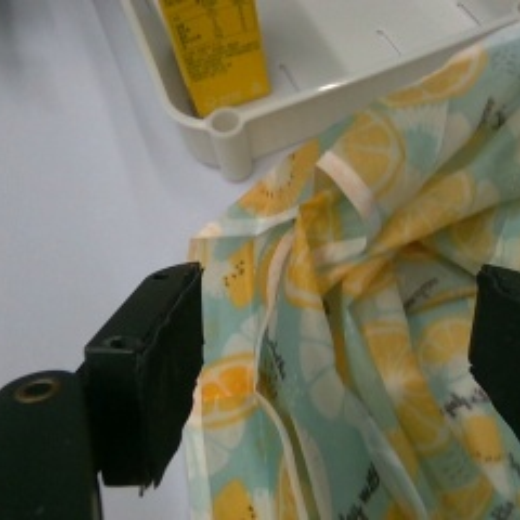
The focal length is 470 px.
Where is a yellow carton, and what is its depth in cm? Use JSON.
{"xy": [213, 31], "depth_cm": 21.4}
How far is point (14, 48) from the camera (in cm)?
29.9
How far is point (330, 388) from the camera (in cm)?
13.5
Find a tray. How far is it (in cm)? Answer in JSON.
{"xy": [347, 48], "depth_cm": 27.7}
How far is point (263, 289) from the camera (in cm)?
19.1
